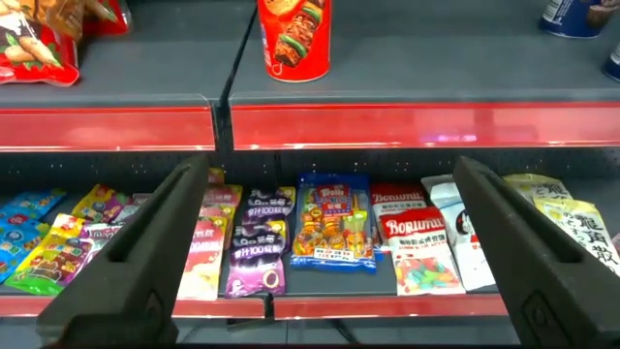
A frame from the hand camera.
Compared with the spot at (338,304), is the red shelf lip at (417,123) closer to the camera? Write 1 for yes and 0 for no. 1
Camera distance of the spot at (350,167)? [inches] 28.7 in.
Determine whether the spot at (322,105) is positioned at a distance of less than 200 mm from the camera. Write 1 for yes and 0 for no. 0
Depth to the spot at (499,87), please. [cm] 32.0 cm.
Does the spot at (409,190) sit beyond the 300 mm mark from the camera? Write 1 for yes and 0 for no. 1
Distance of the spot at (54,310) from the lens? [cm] 6.2 cm.
